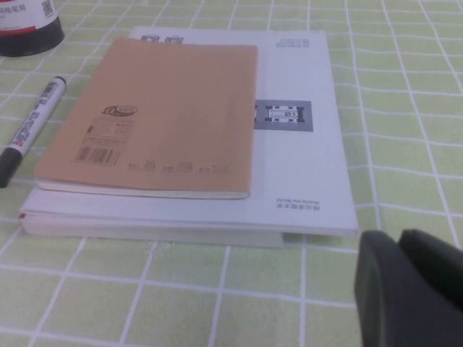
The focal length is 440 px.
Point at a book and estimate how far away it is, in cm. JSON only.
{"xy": [160, 124], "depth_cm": 33.1}
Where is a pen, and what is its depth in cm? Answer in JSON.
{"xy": [11, 157], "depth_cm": 33.7}
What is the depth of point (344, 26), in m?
0.526
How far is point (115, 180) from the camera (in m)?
0.286
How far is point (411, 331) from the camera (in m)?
0.068
